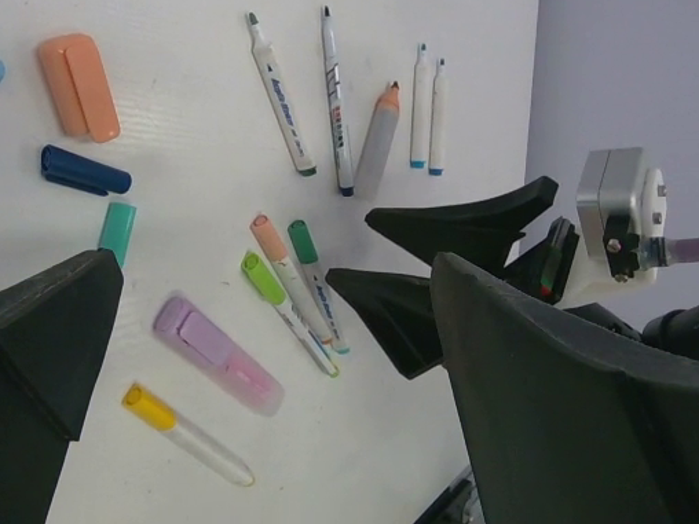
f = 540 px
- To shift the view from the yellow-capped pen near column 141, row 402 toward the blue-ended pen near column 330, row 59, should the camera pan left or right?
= right
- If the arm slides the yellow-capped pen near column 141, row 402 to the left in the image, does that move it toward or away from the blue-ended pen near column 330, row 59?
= away from
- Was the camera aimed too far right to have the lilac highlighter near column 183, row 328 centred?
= yes
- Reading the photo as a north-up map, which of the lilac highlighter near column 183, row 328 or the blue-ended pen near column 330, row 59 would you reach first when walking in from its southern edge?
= the lilac highlighter
